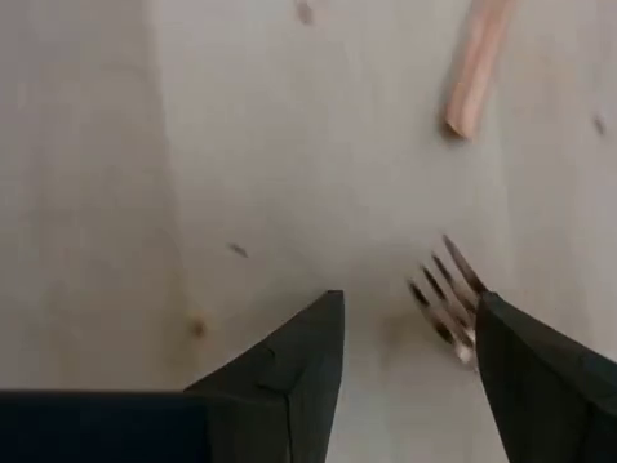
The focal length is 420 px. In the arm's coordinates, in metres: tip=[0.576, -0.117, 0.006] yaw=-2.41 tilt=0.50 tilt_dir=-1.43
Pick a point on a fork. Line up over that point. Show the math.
Fork: pixel (444, 299)
Where the gripper would land: (403, 303)
Gap right in the picture ≈ 0.012 m
Gap up in the picture ≈ 0.001 m
Picture right, in the arm's axes = (cos(yaw), sin(yaw)) = (cos(-2.41), sin(-2.41)) = (-0.744, -0.668)
Picture up, in the arm's axes = (-sin(yaw), cos(yaw)) = (0.668, -0.744)
Move = gap right × picture right + gap up × picture up = 0.012 × (-0.744, -0.668) + 0.001 × (0.668, -0.744) = (-0.008, -0.009) m
Goal = tip + move = (0.576, -0.117) + (-0.008, -0.009) = (0.568, -0.126) m
Length of the move = √((-0.008)² + (-0.009)²) = 0.012 m
Lined up to begin with (within 0.02 m)? 0.012 < 0.02, so yes
